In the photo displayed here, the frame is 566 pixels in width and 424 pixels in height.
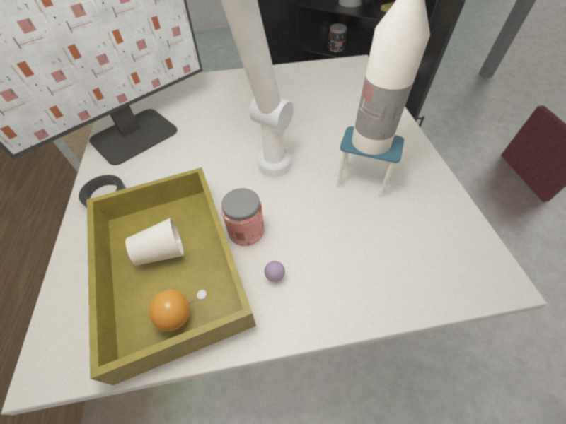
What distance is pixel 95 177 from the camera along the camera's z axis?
77.6 cm

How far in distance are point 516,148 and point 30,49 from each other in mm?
2373

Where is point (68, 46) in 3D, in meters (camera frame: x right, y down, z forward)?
(-0.480, -0.371, 0.670)

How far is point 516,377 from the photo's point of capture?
1238 mm

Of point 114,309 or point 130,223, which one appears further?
point 130,223

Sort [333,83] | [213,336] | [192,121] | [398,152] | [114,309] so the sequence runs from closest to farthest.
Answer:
[213,336], [114,309], [398,152], [192,121], [333,83]

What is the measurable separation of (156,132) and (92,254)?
0.46 meters

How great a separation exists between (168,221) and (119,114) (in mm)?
440

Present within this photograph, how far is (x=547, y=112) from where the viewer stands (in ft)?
5.51

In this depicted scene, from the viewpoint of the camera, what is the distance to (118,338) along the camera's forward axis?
0.56m

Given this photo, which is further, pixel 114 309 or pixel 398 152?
pixel 398 152

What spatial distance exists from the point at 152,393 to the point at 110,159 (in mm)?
970

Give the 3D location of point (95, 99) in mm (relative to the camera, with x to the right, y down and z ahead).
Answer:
(-482, -291, 771)

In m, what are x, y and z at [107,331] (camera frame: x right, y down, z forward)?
(-0.311, 0.211, 0.530)

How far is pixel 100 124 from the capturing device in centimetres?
95.0

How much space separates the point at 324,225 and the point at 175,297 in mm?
357

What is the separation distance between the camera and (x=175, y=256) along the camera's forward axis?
0.62 metres

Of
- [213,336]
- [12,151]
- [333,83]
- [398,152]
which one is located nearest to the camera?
[213,336]

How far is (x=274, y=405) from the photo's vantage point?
1.19 m

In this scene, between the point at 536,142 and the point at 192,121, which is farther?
the point at 536,142

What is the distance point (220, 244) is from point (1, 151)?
2.899ft

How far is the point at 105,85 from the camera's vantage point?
770mm

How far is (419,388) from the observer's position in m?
1.22
